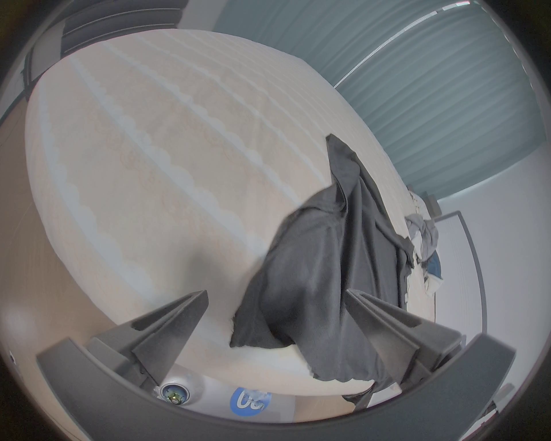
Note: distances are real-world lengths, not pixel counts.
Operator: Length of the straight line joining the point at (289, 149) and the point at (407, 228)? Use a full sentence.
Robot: The distance of the point at (289, 149) from the point at (407, 228) is about 62.7 cm.
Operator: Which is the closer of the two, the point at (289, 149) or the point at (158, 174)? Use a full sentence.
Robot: Out of the point at (289, 149) and the point at (158, 174), closest to the camera is the point at (158, 174).
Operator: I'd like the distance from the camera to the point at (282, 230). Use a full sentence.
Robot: The distance from the camera to the point at (282, 230) is 14.4 cm.
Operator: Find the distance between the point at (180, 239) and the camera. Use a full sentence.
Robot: From where the picture was taken, the point at (180, 239) is about 9.4 cm away.
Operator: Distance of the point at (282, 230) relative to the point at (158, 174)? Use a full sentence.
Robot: The point at (158, 174) and the point at (282, 230) are 12.0 cm apart.
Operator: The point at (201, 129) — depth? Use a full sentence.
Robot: The image puts the point at (201, 129) at a depth of 13.1 cm.
